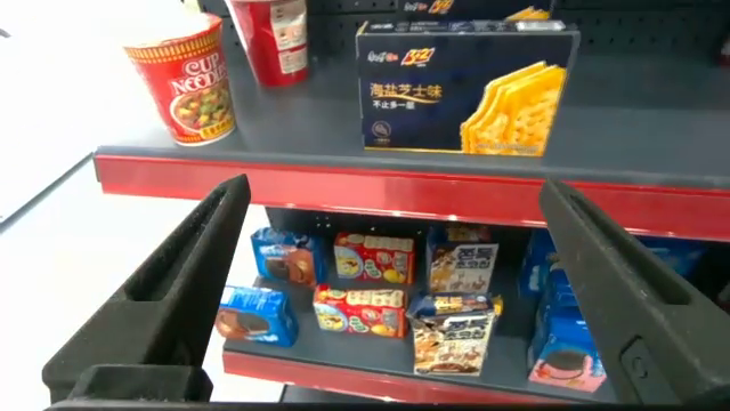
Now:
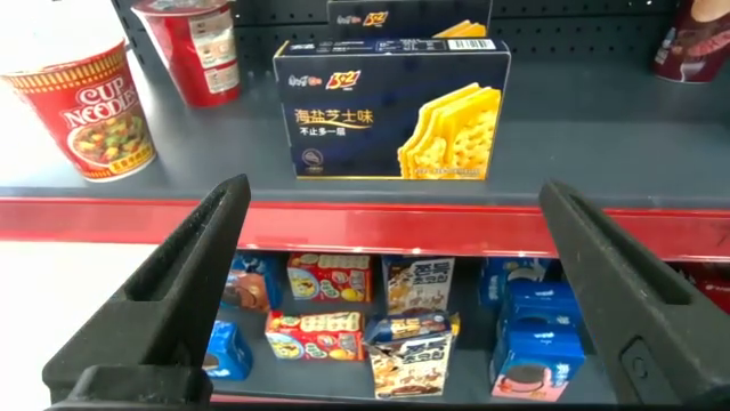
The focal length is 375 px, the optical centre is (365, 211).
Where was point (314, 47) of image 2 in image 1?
[392, 26]
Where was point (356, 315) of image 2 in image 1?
[399, 293]
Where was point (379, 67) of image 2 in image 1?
[451, 46]
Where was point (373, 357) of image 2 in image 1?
[416, 331]
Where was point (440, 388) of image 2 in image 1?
[478, 369]
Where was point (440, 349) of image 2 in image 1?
[482, 329]
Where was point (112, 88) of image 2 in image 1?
[210, 62]
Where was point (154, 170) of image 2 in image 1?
[235, 138]
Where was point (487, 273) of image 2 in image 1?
[529, 263]
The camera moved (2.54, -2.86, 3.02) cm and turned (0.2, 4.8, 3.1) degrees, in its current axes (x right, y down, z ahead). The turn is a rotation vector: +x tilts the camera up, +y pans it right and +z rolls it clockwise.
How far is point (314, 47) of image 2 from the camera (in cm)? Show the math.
Match in image 1: (392, 26)
Lens distortion: small
Corrected for the turn = (392, 26) rotated by (-0.2, -4.8, -3.1) degrees = (351, 28)
Parallax in x = 351 - 314 = 37 px
Pixels from centre = 351 - 365 = -14 px
Depth = (focal length * move right - pixels from centre * move ahead) / parallax = (375 * 2.54 - (-14) * 3.02) / 37 = (952.5 - (-42.28)) / 37 = 994.78 / 37 = 26.9 cm
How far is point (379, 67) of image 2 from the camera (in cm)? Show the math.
Match in image 1: (451, 46)
Lens distortion: small
Corrected for the turn = (451, 46) rotated by (-0.2, -4.8, -3.1) degrees = (410, 46)
Parallax in x = 410 - 379 = 31 px
Pixels from centre = 410 - 365 = 45 px
Depth = (focal length * move right - pixels from centre * move ahead) / parallax = (375 * 2.54 - 45 * 3.02) / 31 = (952.5 - 135.9) / 31 = 816.6 / 31 = 26.3 cm
